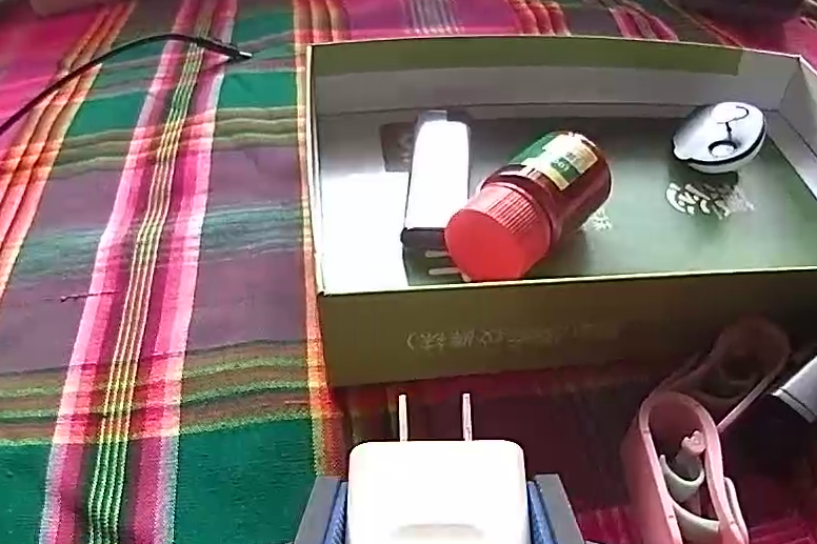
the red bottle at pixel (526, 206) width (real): 3 cm
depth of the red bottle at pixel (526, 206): 18 cm
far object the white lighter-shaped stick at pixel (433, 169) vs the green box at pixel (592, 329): the white lighter-shaped stick
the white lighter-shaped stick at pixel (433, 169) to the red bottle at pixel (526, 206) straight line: 5 cm
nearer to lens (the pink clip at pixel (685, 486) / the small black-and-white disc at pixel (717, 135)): the pink clip
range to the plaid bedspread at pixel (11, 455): 15 cm
